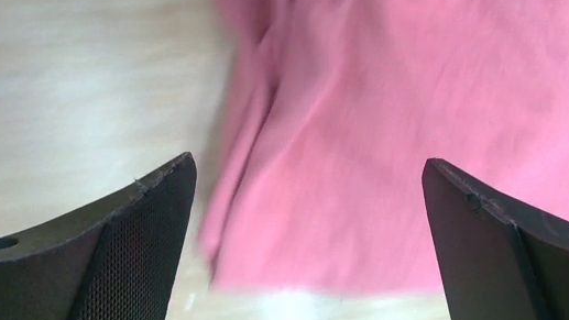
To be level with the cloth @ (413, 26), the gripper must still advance 7.7 cm.
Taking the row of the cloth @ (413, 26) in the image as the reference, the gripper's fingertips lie below it.
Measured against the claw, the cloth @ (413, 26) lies right.
